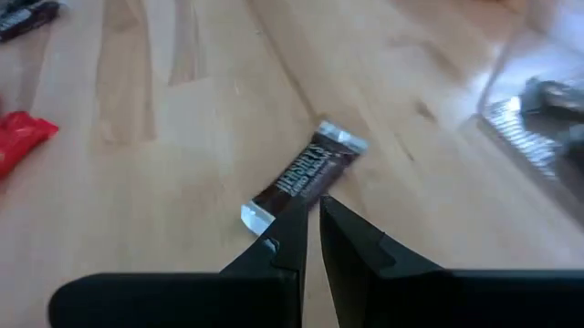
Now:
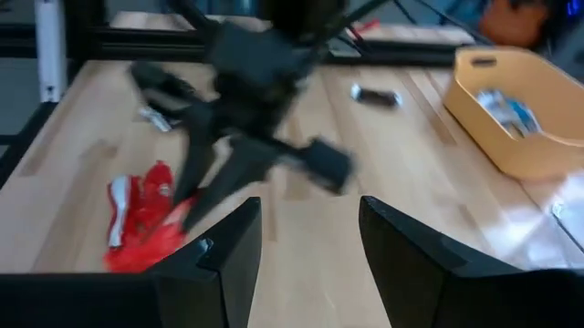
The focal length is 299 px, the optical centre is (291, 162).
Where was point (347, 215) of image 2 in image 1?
[260, 86]
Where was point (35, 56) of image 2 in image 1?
out of view
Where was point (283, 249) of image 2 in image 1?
[163, 146]
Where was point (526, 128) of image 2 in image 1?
out of view
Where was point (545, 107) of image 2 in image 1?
out of view
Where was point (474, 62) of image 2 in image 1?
out of view
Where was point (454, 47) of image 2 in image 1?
out of view
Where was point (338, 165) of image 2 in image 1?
moved
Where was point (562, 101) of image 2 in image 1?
out of view
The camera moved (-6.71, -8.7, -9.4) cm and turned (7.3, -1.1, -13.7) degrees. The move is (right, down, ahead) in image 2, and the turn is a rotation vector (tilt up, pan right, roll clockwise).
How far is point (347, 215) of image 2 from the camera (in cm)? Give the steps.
Match in image 1: (260, 86)
Lens distortion: small
With the camera's turn undone = (260, 86) rotated by (-7.3, 1.1, 13.7) degrees = (280, 121)
Shift in y = 121 − 215 = -94 px
Pixels from centre = 121 − 162 = -41 px
Depth = (focal length × move down − pixels from centre × move ahead) / shift = (299 × (-8.7) − (-41) × (-9.4)) / (-94) = (-2601.3 − 385.4) / (-94) = -2986.7 / (-94) = 31.8 cm
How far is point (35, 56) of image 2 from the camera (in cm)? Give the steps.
Match in image 1: out of view, so can't triangulate
Depth ≈ 44.9 cm
